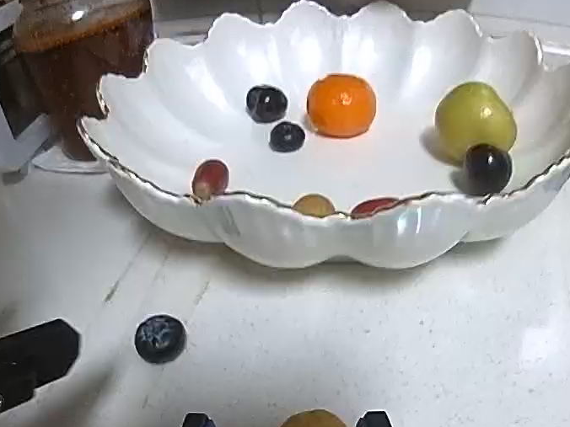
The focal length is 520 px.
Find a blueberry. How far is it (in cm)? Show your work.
Position in the image: (158, 340)
Edge pixels: (134, 338), (185, 338)
Size in the image = 185 - 134 = 51 px
Physical size: about 2.2 cm
Depth = focal length * physical size / size in the image = 520 * 2.2 / 51 = 22.4 cm
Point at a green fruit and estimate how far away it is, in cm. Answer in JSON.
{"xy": [471, 112], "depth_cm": 25.8}
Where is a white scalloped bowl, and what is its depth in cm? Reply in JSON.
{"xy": [181, 112], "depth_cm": 33.1}
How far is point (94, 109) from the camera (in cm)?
32.5
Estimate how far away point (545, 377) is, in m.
0.19
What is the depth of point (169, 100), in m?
0.33
